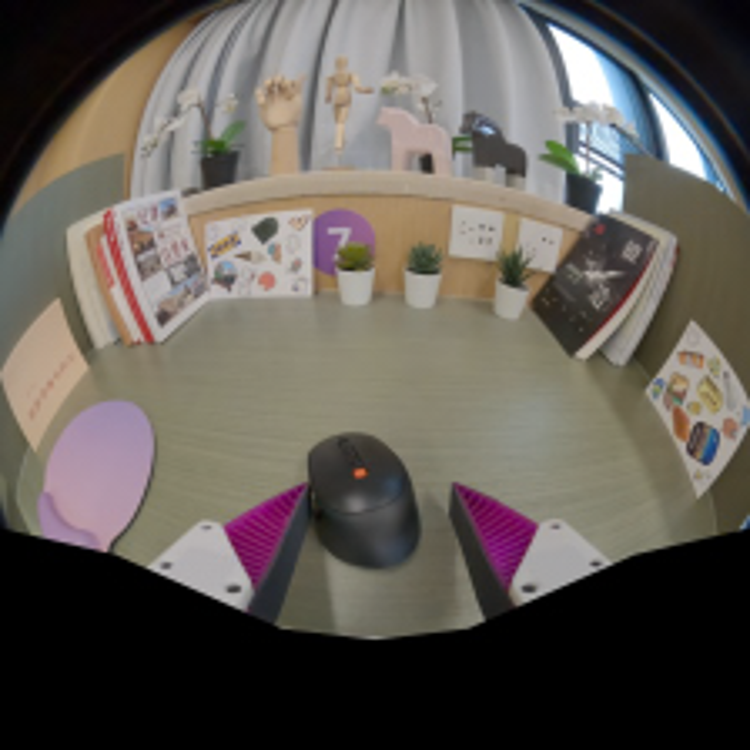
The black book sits 34.3 centimeters from the camera.
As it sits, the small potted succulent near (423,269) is 9.5 centimeters tall.
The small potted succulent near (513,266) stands 10.5 centimeters high.
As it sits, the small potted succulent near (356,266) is 9.1 centimeters tall.
